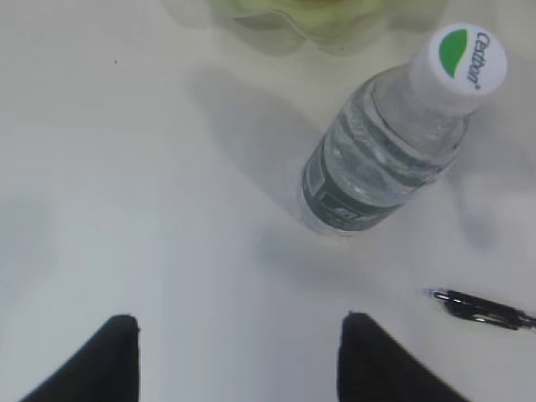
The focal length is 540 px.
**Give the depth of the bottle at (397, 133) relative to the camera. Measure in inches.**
9.3in

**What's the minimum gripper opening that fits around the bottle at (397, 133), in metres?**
0.054m

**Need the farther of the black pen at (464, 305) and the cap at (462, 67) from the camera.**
the black pen

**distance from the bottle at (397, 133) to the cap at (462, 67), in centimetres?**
4.3cm

